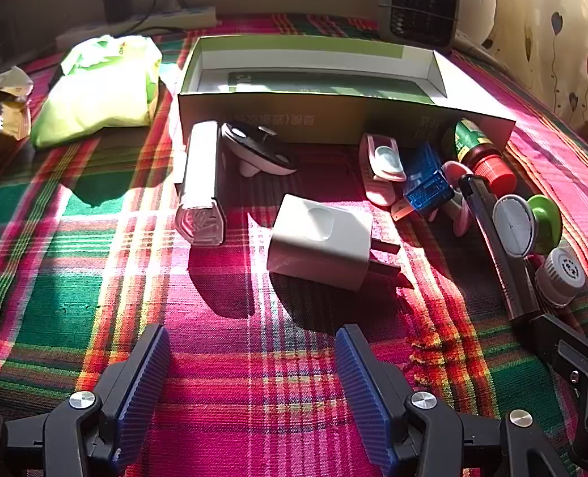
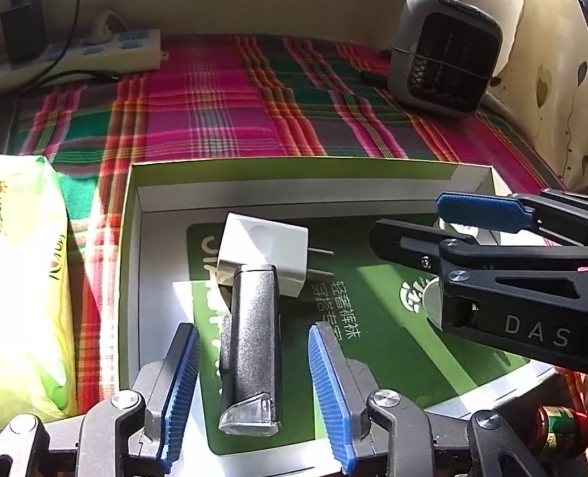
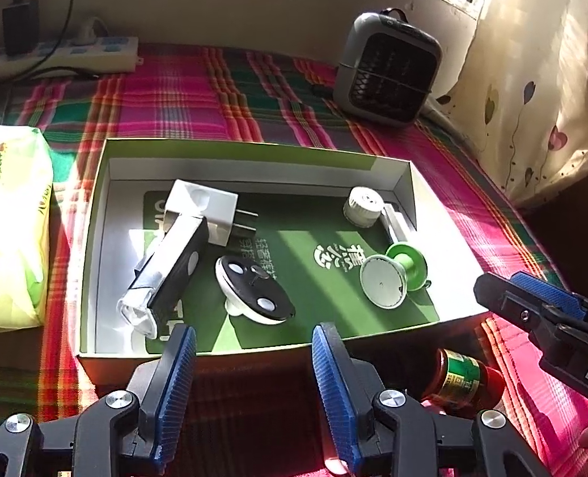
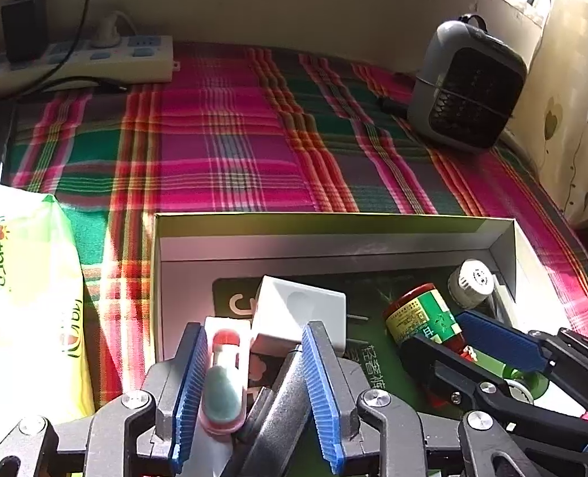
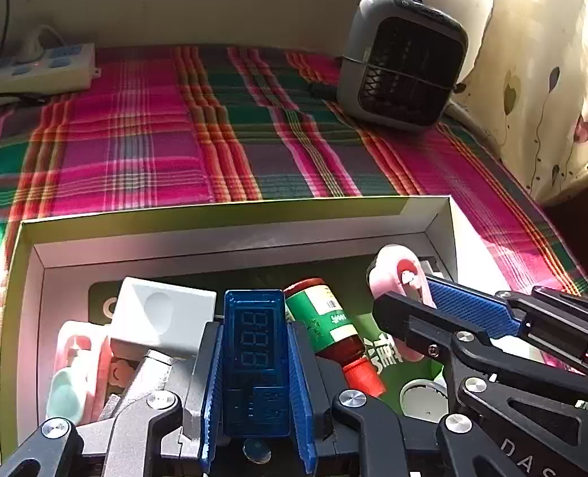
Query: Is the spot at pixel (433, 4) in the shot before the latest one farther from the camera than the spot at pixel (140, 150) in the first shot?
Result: yes
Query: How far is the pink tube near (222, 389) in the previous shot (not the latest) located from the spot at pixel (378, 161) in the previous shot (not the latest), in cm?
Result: 22.8
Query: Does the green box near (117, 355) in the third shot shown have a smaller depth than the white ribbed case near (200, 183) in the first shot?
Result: yes
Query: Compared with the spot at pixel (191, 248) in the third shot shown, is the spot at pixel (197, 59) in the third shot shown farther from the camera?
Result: yes
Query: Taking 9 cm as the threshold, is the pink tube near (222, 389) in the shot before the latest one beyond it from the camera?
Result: yes
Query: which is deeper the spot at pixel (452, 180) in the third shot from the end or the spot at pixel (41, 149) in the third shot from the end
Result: spot at pixel (452, 180) in the third shot from the end
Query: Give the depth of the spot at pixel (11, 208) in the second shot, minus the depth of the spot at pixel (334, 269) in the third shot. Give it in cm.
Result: -9.7
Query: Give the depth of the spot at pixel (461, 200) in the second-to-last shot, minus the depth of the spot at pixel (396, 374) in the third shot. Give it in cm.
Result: 10.0
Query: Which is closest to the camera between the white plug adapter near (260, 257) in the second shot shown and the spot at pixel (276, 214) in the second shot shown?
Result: white plug adapter near (260, 257) in the second shot shown
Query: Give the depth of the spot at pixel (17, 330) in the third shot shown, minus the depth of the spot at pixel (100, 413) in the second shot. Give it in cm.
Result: 6.4
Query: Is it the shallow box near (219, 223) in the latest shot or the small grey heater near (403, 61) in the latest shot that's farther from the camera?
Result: small grey heater
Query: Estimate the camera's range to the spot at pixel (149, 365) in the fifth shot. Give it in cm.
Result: 10.8
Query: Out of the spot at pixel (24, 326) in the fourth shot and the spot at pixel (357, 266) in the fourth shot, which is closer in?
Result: spot at pixel (24, 326) in the fourth shot
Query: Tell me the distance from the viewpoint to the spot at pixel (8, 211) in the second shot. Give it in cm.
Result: 12.6
